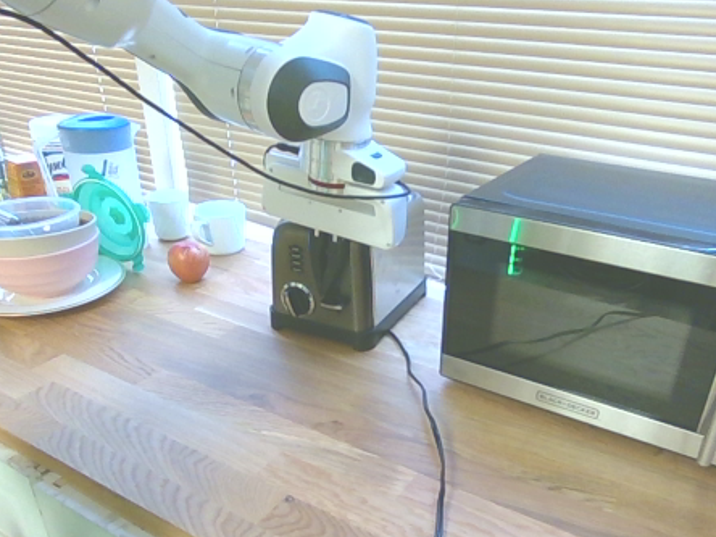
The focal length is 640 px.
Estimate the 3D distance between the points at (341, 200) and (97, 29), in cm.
35.2
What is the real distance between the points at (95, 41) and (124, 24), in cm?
3.1
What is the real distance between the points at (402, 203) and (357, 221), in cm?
6.3
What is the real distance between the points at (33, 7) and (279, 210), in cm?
40.2
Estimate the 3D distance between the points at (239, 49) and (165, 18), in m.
0.075
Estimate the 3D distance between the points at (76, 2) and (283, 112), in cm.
21.7
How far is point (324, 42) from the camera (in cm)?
65.1
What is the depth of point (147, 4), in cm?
48.6
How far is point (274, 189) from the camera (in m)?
0.820
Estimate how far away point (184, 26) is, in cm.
63.6
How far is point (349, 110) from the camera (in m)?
0.681
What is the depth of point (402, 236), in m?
0.772
